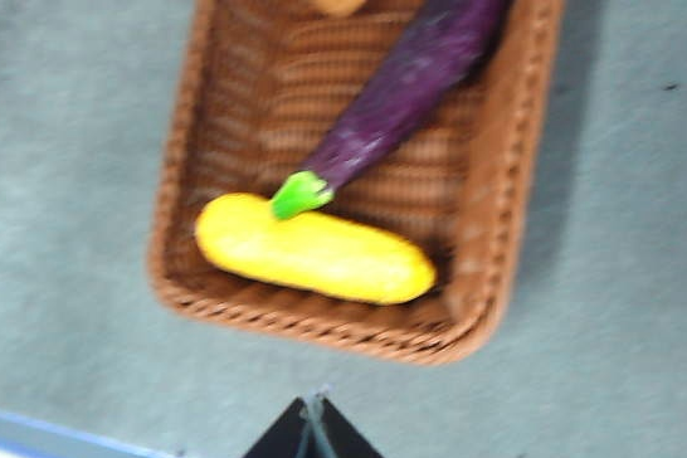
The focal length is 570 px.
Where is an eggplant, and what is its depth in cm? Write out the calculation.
Location: (449, 34)
Edge pixels: (365, 86), (417, 127)
Apparent size = sqrt((417 - 365)^2 + (127 - 86)^2) = 66 px
True size ≈ 3.4 cm
Distance from the camera = focal length * true size / apparent size = 570 * 3.4 / 66 = 29.4 cm
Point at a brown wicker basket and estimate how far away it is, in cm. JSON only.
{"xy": [273, 68], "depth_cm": 35.5}
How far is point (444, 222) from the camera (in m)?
0.32
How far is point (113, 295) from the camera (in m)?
0.40
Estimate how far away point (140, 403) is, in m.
0.38
